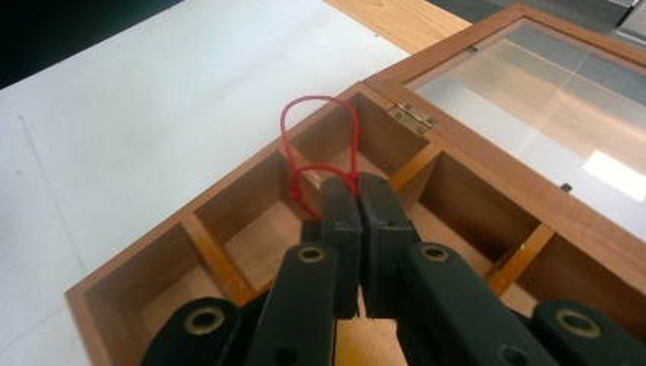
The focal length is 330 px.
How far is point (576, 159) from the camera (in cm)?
23.3
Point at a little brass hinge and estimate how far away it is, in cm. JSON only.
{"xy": [412, 116], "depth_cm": 19.0}
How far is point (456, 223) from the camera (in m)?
0.201
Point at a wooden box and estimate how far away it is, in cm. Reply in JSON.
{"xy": [547, 250], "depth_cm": 15.6}
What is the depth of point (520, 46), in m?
0.289
